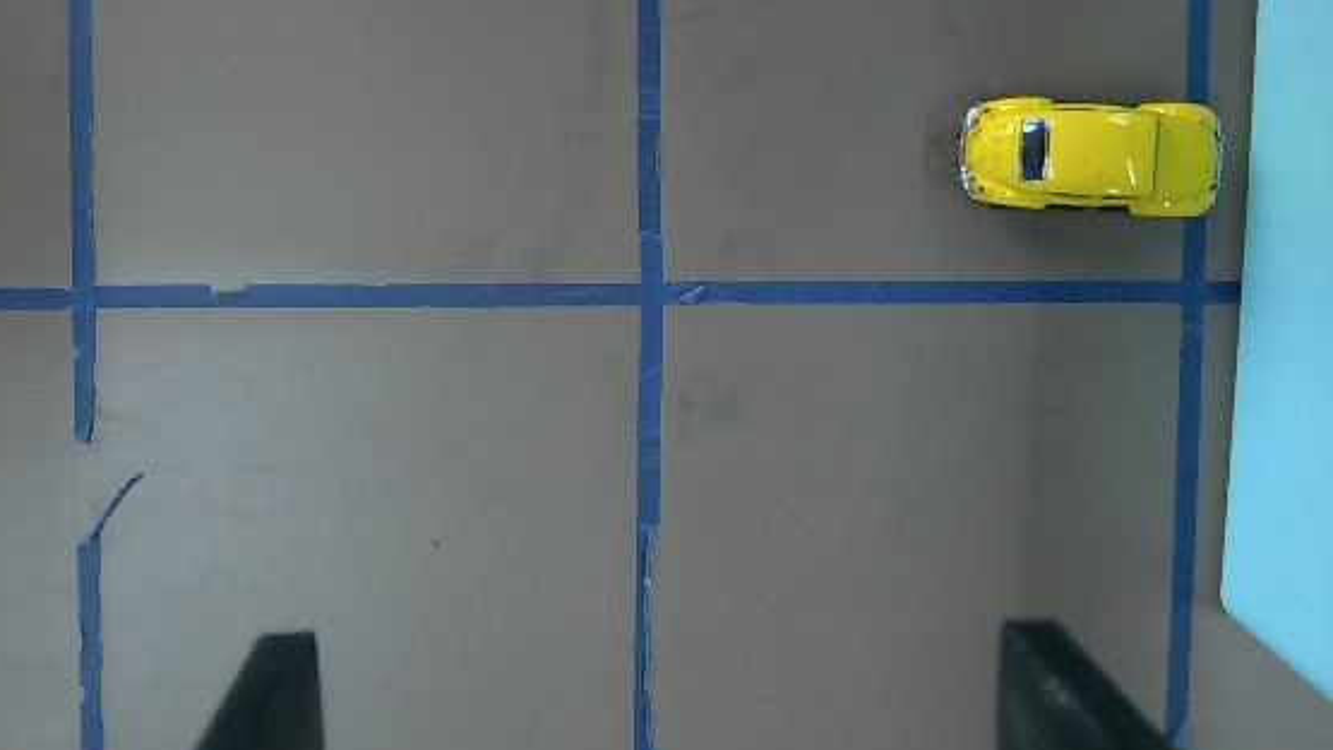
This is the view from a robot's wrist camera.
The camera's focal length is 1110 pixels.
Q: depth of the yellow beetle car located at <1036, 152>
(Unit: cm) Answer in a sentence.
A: Relative to the camera, the yellow beetle car located at <1036, 152> sits at a depth of 45.1 cm.
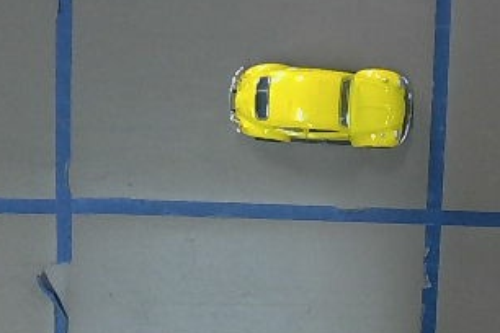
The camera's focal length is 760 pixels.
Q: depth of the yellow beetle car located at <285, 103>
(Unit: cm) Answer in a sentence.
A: Relative to the camera, the yellow beetle car located at <285, 103> sits at a depth of 44.7 cm.
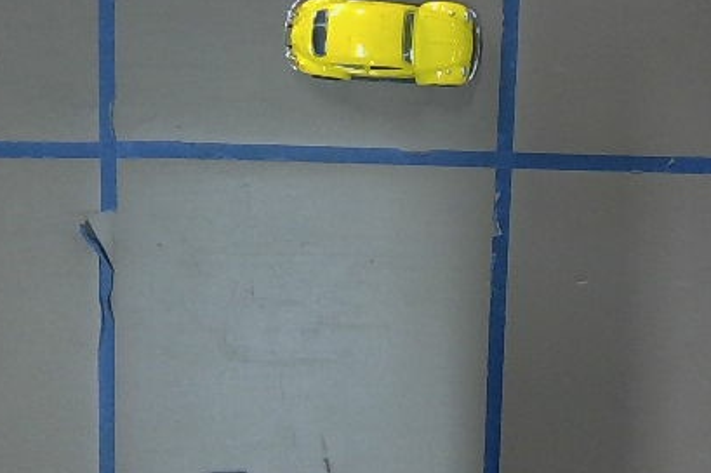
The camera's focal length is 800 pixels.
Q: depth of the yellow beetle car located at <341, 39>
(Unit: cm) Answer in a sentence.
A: Relative to the camera, the yellow beetle car located at <341, 39> sits at a depth of 44.5 cm.
